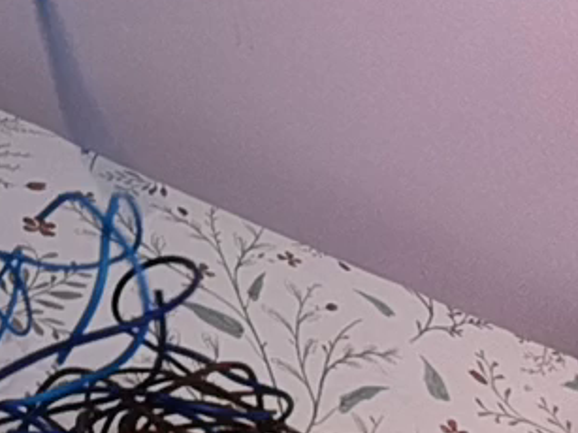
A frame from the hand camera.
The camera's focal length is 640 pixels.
the point at (462, 63) or the point at (187, 352) in front = point at (187, 352)
distance from camera to the point at (32, 390) (millimetres) = 195
the point at (347, 386) camera depth (millimetres) = 268
the point at (511, 121) z-depth (millimetres) = 394
the point at (315, 17) depth value (millimetres) = 389
sensor-to-point at (552, 204) distance (millimetres) = 409
3D dist the point at (511, 121) to the point at (32, 390) (millimetres) = 322
